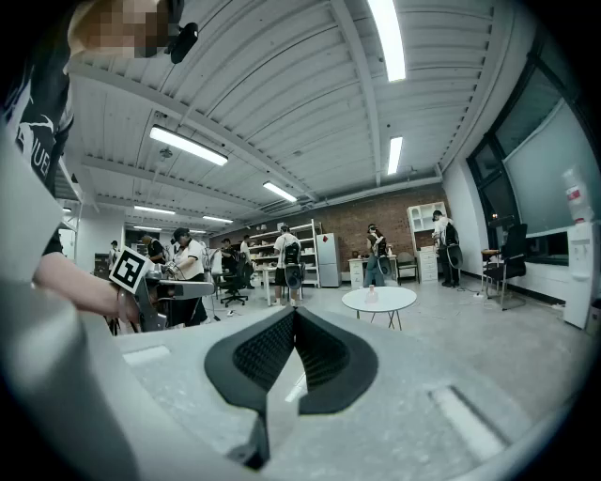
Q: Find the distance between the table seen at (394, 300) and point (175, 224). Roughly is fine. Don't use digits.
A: seven hundred thirty-nine centimetres
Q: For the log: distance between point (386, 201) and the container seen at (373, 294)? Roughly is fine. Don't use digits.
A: three hundred eighty-one centimetres
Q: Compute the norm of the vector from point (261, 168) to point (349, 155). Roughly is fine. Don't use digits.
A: one hundred eighty-six centimetres
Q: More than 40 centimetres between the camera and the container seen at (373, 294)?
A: yes
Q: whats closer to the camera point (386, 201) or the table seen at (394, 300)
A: the table seen at (394, 300)
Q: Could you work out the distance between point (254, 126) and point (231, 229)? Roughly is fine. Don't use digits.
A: four hundred eighty-nine centimetres
